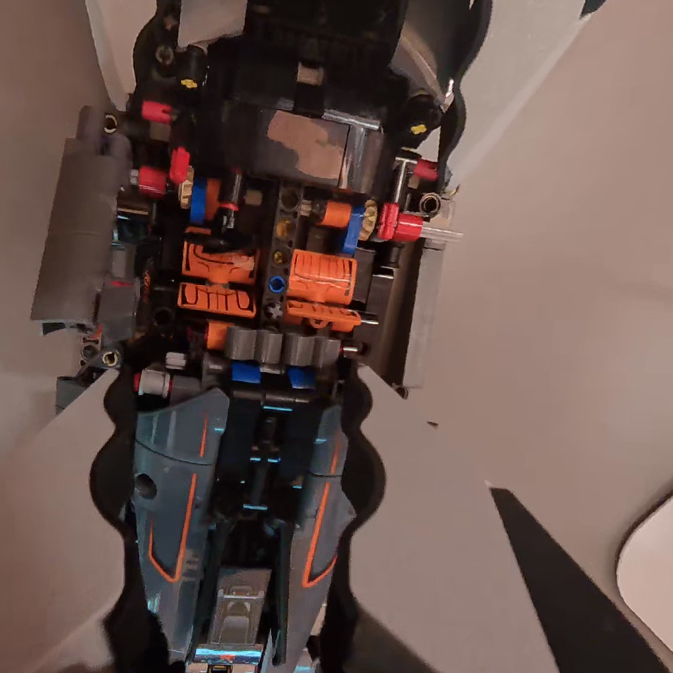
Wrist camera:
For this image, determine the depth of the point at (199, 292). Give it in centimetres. 15.7 centimetres
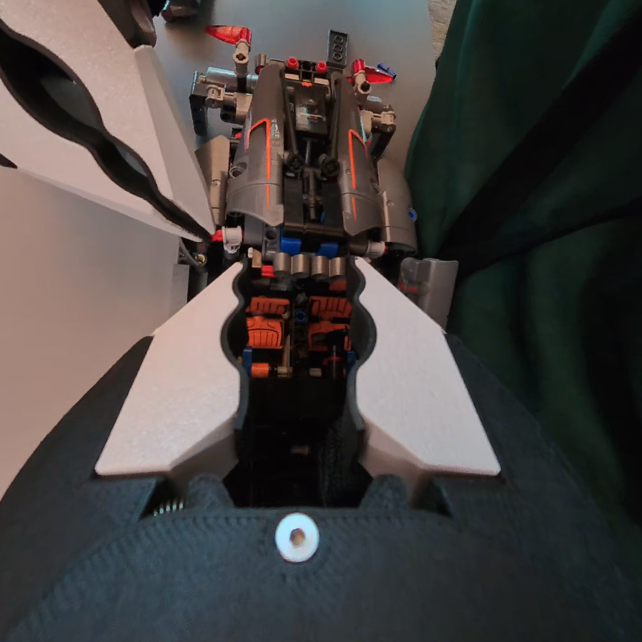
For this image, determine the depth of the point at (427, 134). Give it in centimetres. 18.5 centimetres
